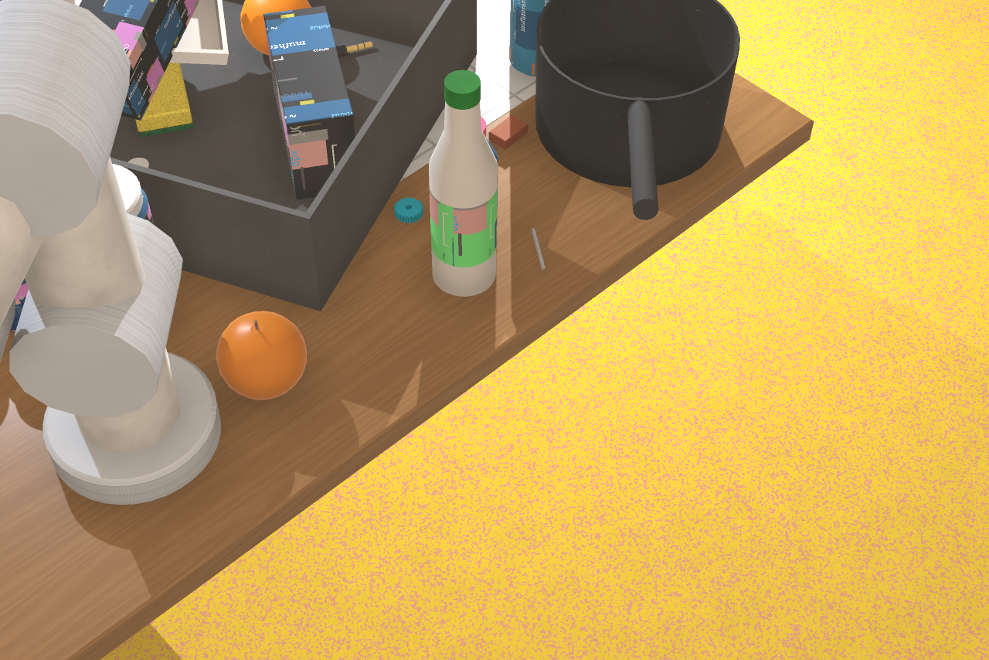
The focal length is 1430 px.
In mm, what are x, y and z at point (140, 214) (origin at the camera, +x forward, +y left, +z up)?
(1203, 299, 97)

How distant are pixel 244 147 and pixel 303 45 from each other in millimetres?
125

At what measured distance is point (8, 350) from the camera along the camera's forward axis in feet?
4.202

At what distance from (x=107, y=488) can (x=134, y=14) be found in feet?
1.552

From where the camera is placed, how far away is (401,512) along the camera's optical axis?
6.643 feet

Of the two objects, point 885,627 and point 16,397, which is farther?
point 885,627

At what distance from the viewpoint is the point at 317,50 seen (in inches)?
55.04

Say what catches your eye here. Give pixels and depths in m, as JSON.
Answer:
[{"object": "box", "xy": [309, 95], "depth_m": 1.354}, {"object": "block", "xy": [508, 132], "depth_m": 1.458}]

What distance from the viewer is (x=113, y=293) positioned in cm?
103.5

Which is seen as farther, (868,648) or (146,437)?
(868,648)

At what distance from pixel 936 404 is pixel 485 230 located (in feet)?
3.720

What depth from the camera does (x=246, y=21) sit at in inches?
59.14

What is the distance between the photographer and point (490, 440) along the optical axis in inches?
82.99

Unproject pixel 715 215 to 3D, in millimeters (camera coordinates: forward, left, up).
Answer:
(2417, -375, 194)

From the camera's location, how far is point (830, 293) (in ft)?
7.560

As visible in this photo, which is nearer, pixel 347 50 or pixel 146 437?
pixel 146 437

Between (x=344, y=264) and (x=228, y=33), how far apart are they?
38.3 centimetres

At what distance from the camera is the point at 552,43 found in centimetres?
147.5
